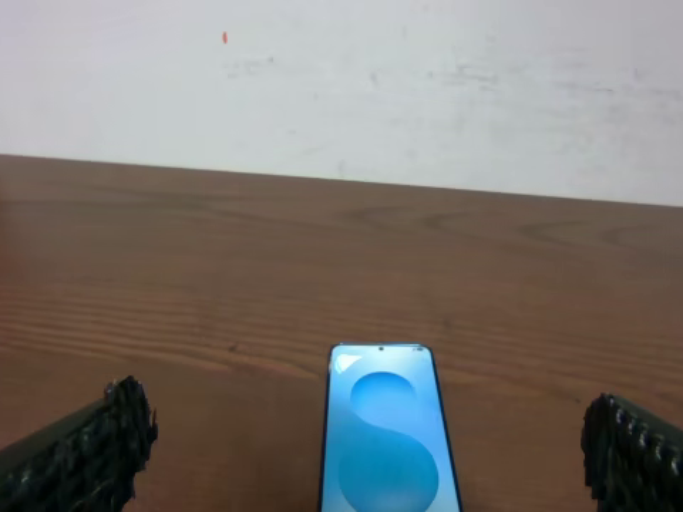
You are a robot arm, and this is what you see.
**Question:** What's the along-axis gap between the gripper tips and the phone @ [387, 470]?
A. 64mm
B. 109mm
**Answer:** B

**Question:** From the jaws, how far left or right is the phone?
**Answer:** 12mm to the right.

**Question:** in gripper frame, up/down to the phone?
A. 150mm down
B. 150mm up
**Answer:** A

